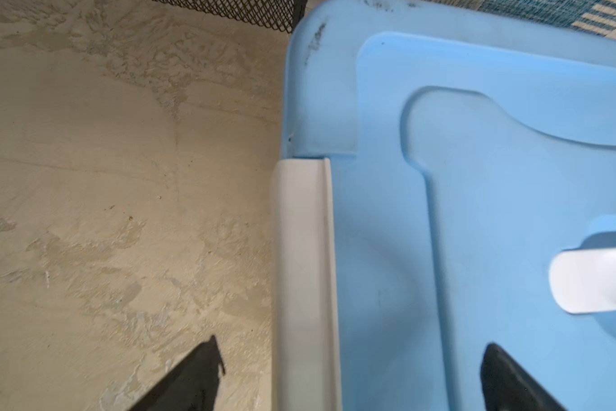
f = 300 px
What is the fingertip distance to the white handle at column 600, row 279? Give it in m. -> 0.118 m
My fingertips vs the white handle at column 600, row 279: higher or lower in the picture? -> lower
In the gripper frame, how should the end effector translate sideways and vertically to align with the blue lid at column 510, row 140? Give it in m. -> right 0.075 m / up 0.044 m
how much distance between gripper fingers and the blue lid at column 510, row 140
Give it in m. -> 0.112 m
